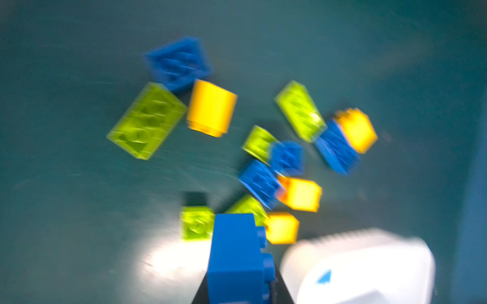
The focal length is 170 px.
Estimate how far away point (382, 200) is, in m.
0.307
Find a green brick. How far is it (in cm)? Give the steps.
Position in the image: (156, 111)
Opposite edges: (125, 150), (170, 92)
Apparent size = sqrt((170 - 125)^2 + (150 - 92)^2) = 73 px
Real size ≈ 6.8 cm
Depth = focal length * real size / apparent size = 170 * 6.8 / 73 = 15.8 cm
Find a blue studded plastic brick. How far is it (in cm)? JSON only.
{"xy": [178, 63], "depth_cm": 16.9}
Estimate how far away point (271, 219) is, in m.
0.230
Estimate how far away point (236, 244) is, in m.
0.085
